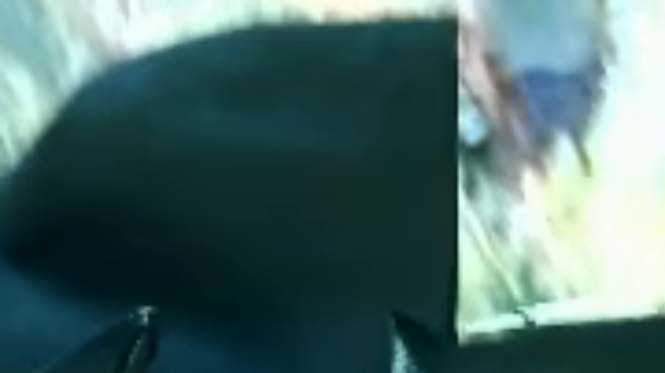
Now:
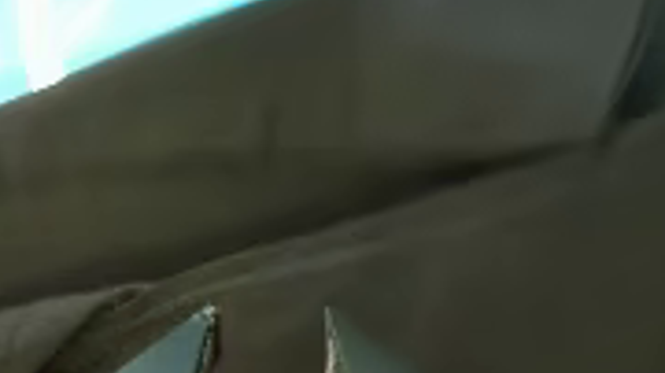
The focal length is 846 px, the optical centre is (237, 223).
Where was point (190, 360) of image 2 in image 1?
on the gripper
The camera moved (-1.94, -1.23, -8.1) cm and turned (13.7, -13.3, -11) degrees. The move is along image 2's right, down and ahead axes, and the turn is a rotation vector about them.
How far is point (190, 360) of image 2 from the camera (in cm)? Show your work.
Match in image 1: it moves with the camera, so can't triangulate
Estimated depth ≈ 14.0 cm
